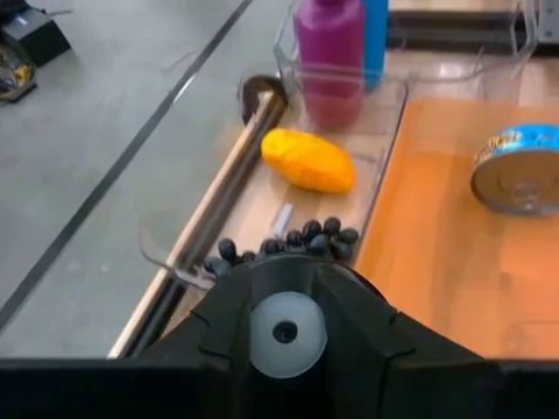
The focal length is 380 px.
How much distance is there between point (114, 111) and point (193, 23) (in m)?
0.907

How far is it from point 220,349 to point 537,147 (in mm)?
345

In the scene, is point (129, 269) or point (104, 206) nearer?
point (129, 269)

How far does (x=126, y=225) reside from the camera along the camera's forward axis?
5.146 feet

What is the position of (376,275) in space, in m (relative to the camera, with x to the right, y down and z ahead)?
(0.091, 0.062, 0.363)

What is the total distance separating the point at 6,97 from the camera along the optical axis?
234.5cm

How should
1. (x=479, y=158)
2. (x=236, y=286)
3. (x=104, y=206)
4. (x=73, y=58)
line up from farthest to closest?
(x=73, y=58) > (x=104, y=206) > (x=479, y=158) > (x=236, y=286)

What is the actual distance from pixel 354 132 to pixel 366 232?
0.199 meters

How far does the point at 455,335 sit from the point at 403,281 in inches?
2.39

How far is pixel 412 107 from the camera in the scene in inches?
15.72

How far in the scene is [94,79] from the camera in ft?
7.689

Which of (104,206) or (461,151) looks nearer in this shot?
(461,151)

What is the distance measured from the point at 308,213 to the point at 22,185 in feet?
6.502

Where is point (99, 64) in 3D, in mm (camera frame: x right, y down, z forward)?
(-1211, -976, 2444)

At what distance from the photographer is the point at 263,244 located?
0.355 meters

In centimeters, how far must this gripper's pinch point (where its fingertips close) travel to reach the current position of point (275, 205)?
31.8

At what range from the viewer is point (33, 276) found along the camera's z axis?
1491 millimetres

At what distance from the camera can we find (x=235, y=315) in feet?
0.237

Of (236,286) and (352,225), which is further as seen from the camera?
(352,225)

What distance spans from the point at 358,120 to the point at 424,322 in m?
0.237

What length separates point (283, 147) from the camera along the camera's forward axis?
411 millimetres

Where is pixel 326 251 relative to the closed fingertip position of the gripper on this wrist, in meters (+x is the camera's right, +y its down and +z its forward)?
(0.042, 0.019, 0.245)

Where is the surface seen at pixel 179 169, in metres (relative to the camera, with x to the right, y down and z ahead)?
(-0.462, -0.186, 1.717)

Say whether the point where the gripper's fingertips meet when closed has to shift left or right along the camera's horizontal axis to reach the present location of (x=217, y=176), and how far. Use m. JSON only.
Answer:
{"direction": "left", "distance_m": 0.076}

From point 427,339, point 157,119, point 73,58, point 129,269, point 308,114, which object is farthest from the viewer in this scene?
point 73,58

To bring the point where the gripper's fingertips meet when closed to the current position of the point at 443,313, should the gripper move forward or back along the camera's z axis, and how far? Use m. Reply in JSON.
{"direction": "forward", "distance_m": 0.224}

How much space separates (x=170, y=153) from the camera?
1798 millimetres
